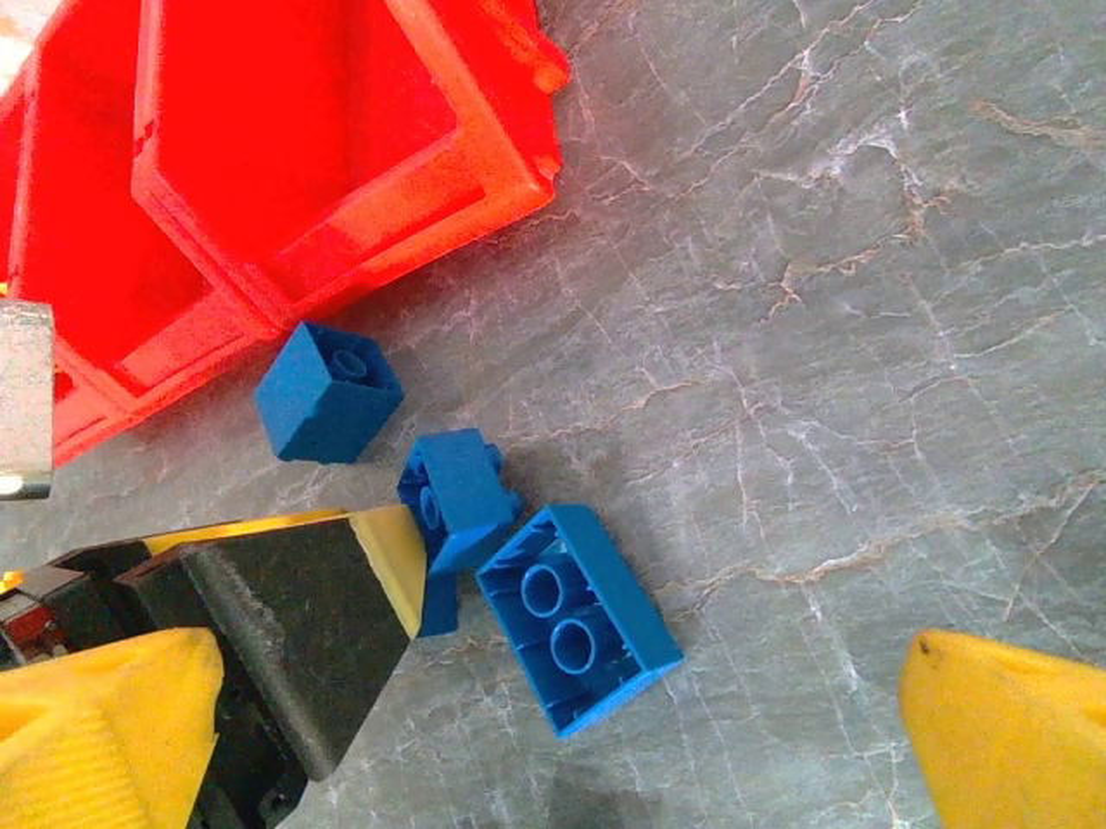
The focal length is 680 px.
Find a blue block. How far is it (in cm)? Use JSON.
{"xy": [593, 643], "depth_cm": 16.1}
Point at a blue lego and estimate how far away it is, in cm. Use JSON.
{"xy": [467, 513], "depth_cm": 18.1}
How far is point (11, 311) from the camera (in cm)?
14.2
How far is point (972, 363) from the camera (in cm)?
14.2
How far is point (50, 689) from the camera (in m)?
0.072
